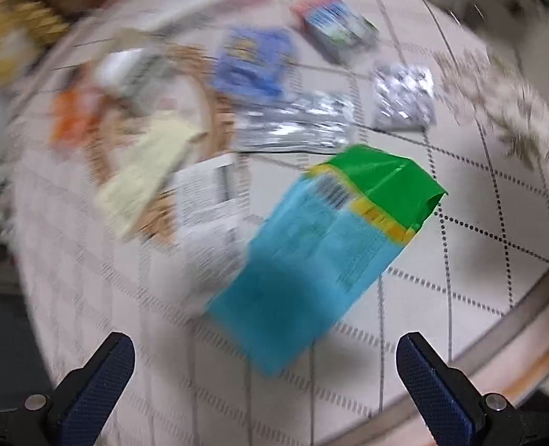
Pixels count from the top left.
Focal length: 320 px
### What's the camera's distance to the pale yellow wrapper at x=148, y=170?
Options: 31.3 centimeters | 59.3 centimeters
31.3 centimeters

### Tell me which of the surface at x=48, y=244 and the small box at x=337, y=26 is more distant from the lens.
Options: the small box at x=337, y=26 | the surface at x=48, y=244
the surface at x=48, y=244

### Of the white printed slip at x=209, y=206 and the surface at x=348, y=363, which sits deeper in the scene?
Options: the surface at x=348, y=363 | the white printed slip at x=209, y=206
the white printed slip at x=209, y=206

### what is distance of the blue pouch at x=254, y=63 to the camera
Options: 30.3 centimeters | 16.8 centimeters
30.3 centimeters

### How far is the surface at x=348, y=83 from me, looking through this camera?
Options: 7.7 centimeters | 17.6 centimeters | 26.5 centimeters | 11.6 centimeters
26.5 centimeters

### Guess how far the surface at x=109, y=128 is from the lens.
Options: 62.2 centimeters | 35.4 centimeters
35.4 centimeters

